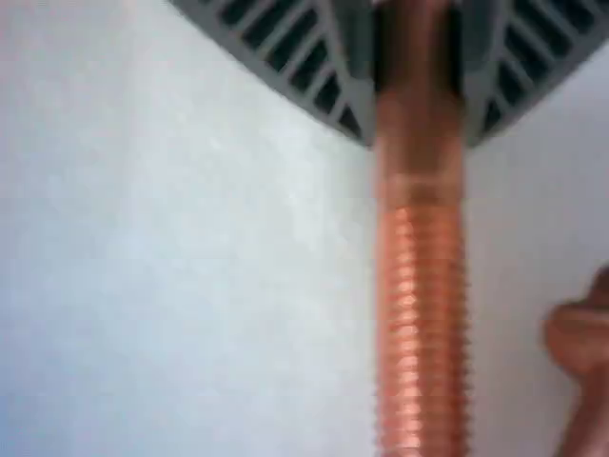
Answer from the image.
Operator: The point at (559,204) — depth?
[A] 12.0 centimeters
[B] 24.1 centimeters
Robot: [A]
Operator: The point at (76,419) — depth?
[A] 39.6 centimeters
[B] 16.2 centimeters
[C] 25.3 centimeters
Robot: [B]
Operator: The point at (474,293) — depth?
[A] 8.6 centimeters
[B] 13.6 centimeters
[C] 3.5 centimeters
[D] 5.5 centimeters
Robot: [B]
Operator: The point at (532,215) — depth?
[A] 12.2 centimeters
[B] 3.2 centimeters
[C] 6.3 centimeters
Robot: [A]
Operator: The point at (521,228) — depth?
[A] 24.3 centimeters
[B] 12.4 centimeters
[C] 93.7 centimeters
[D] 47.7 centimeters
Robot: [B]
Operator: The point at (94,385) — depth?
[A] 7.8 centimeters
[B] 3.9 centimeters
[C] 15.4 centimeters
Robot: [C]
